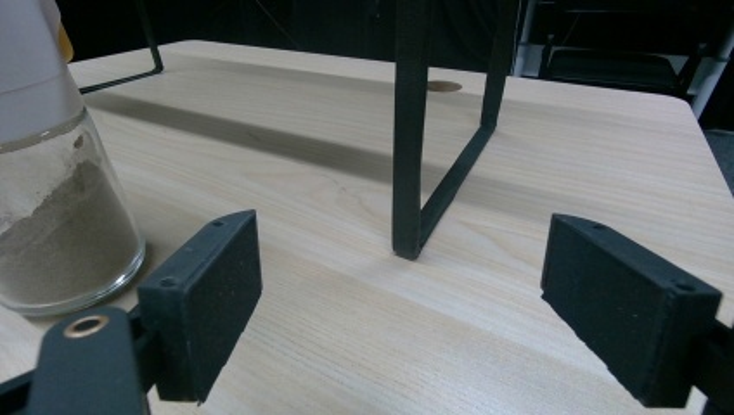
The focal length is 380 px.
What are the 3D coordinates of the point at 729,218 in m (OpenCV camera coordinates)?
(0.127, 0.004, 0.131)

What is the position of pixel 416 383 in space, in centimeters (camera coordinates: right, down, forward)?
(1.1, 3.8, 8.2)

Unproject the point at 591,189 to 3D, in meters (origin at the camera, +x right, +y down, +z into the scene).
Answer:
(0.090, -0.007, 0.149)

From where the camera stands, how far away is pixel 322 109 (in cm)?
23.9

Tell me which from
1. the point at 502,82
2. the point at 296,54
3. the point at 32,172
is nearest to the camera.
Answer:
the point at 32,172

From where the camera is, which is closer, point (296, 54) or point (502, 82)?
point (502, 82)

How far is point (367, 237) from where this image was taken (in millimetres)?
126

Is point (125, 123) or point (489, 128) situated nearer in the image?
point (489, 128)

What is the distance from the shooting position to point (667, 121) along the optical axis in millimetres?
210

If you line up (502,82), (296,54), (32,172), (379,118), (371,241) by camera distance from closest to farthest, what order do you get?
(32,172) → (371,241) → (502,82) → (379,118) → (296,54)

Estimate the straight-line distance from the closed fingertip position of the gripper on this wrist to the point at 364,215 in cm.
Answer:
2.7

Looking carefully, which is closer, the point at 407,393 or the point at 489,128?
the point at 407,393

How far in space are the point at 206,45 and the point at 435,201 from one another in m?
0.43

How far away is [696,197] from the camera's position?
0.14 meters

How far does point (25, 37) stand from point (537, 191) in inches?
6.19

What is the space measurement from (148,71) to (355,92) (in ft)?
0.64

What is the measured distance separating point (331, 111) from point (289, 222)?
121 millimetres

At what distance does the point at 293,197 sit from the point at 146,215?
0.181ft

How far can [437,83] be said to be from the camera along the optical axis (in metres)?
0.29

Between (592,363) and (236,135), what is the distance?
0.19 meters

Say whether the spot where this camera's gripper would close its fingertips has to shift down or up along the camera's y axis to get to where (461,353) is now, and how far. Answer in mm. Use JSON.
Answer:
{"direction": "down", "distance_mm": 28}

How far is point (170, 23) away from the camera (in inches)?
48.07

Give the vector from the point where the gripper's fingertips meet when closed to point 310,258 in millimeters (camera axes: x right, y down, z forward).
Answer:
(-26, 10, 6)

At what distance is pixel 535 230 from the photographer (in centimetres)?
12.7

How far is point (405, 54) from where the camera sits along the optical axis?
0.271 feet

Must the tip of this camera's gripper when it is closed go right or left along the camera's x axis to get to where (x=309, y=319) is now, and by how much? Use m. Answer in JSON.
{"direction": "left", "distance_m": 0.024}

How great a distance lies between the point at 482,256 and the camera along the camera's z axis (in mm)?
117
